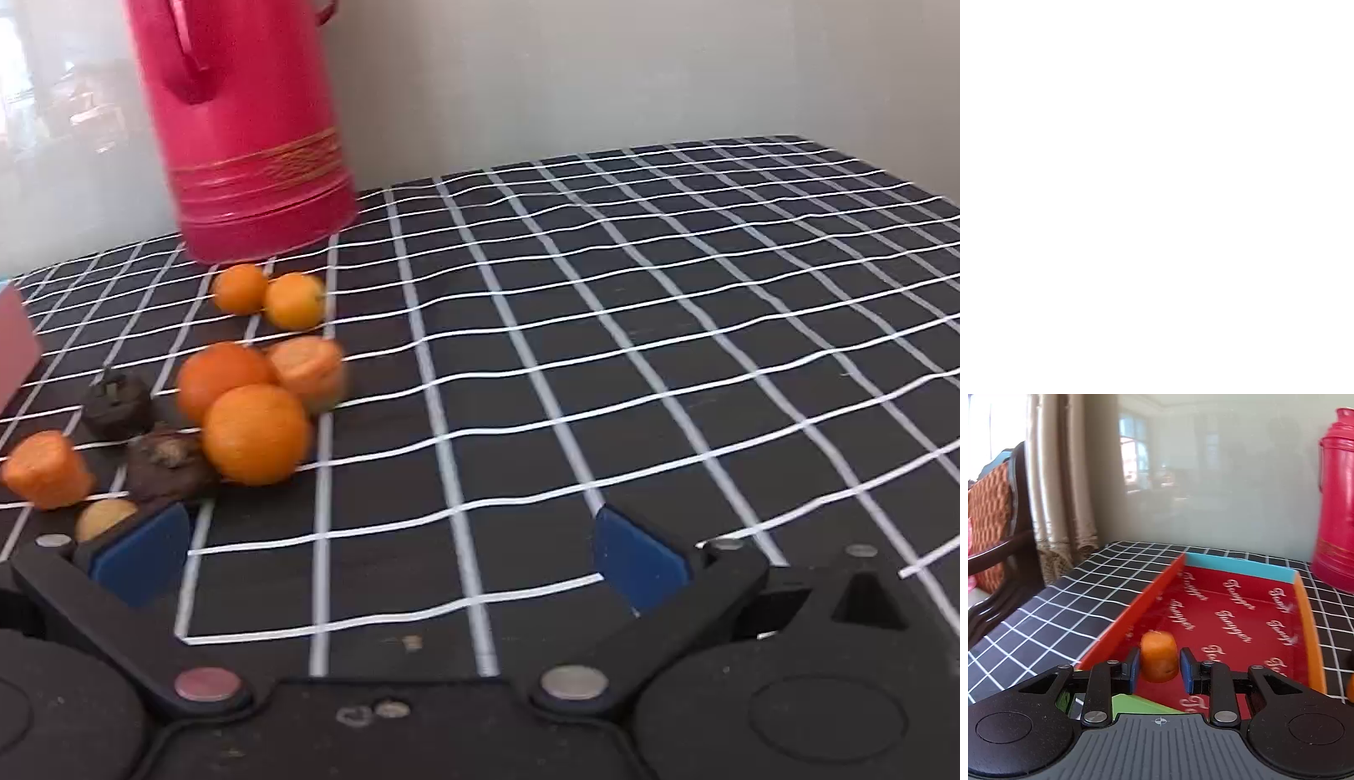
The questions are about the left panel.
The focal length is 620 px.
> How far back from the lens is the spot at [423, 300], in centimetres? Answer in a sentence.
Seen from the camera, the spot at [423, 300] lies at a depth of 33.6 cm.
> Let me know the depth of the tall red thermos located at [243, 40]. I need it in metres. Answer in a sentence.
Seen from the camera, the tall red thermos located at [243, 40] lies at a depth of 0.344 m.
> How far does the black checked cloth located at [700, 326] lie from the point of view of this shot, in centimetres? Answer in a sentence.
The camera sees the black checked cloth located at [700, 326] at a depth of 28.6 cm.
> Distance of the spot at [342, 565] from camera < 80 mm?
No.
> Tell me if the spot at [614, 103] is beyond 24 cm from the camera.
Yes.
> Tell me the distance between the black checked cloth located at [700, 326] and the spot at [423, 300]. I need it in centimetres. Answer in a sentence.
The segment joining the black checked cloth located at [700, 326] and the spot at [423, 300] has a length of 14.8 cm.
